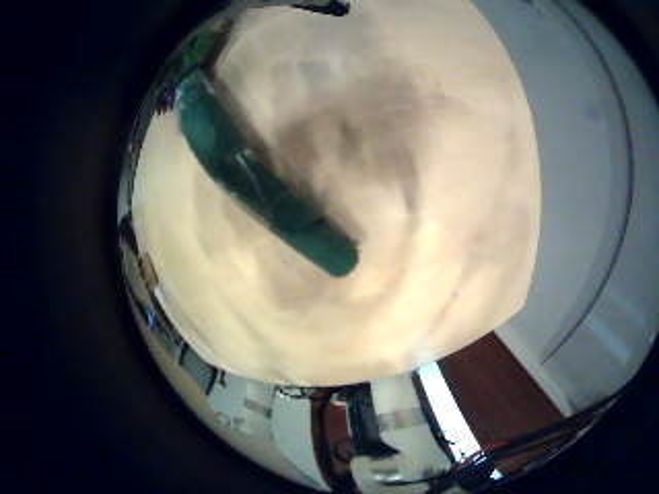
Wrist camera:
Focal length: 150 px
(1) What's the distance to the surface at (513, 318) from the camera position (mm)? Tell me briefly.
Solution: Maybe 926 mm.
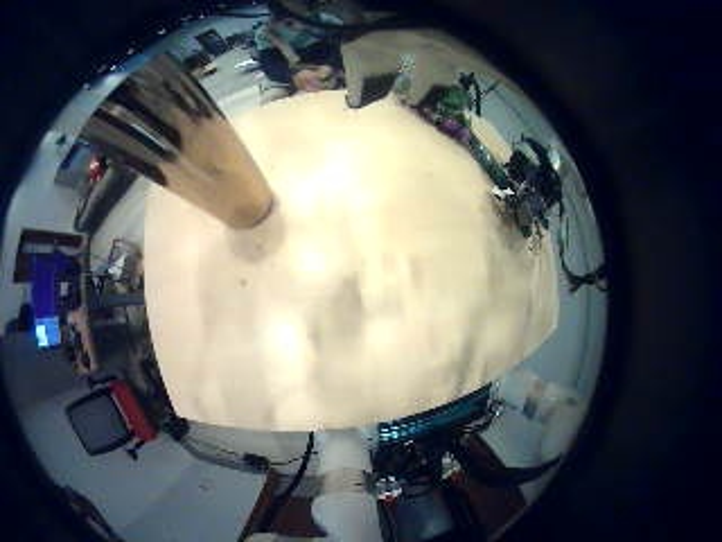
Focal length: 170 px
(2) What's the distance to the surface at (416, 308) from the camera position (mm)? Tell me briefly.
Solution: Maybe 233 mm.
